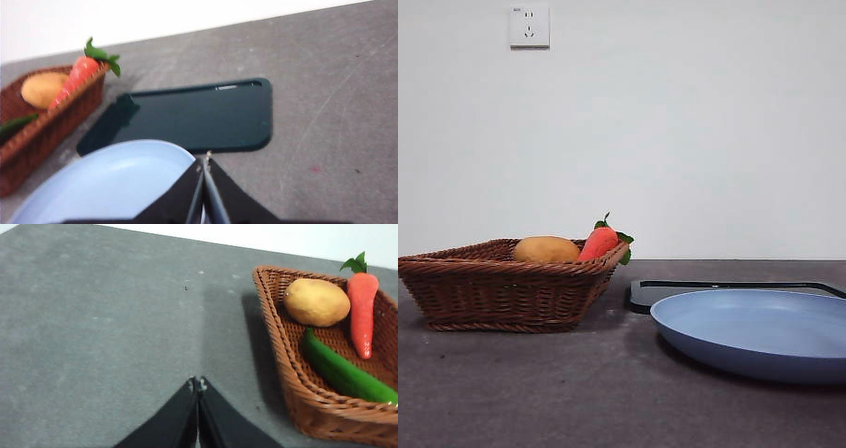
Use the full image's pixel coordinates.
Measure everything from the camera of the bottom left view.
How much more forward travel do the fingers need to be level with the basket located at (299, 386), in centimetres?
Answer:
10.1
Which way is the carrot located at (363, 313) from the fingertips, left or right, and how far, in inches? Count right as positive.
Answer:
+8.4
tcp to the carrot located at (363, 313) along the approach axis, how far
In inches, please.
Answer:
10.9
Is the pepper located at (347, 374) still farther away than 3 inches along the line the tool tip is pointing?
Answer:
yes
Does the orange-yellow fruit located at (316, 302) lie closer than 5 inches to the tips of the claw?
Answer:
no
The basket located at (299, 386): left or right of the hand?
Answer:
right
